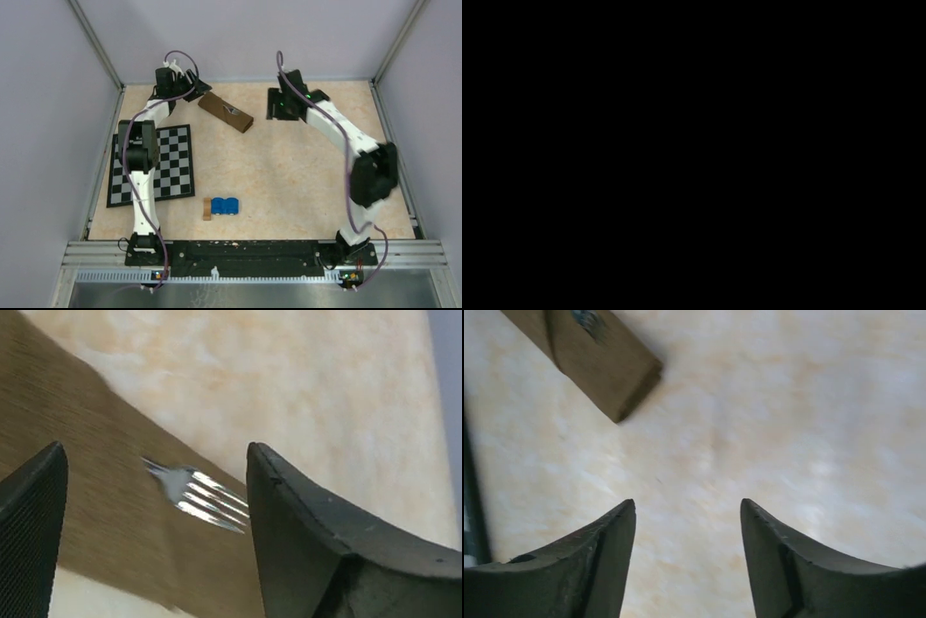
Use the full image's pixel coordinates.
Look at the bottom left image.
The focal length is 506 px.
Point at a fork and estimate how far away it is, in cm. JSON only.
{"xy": [198, 496], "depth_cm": 27.1}
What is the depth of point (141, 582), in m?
0.235
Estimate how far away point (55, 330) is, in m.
0.240
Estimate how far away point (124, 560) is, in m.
0.226
